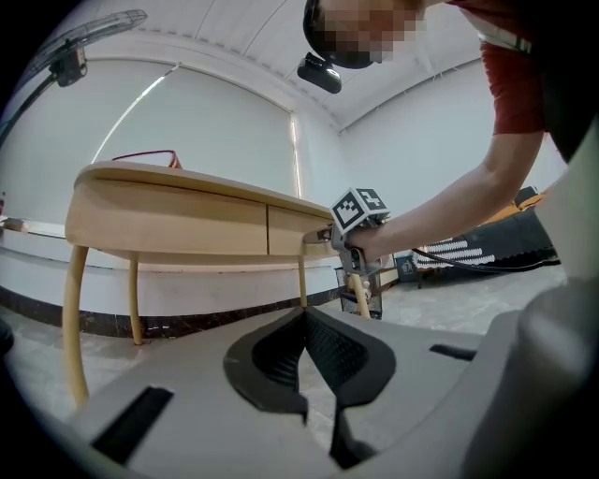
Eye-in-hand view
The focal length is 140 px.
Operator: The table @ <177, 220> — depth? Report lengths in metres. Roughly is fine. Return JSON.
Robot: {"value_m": 0.2}
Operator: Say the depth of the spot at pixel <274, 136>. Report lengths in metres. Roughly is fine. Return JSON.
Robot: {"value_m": 1.4}
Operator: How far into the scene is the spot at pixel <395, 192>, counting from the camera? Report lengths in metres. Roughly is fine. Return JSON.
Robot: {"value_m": 1.6}
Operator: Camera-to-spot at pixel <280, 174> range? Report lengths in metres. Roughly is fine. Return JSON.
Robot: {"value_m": 1.3}
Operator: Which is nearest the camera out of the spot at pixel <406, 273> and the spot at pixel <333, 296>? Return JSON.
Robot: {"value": "spot at pixel <333, 296>"}
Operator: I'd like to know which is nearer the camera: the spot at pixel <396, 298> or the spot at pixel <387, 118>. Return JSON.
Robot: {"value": "spot at pixel <396, 298>"}
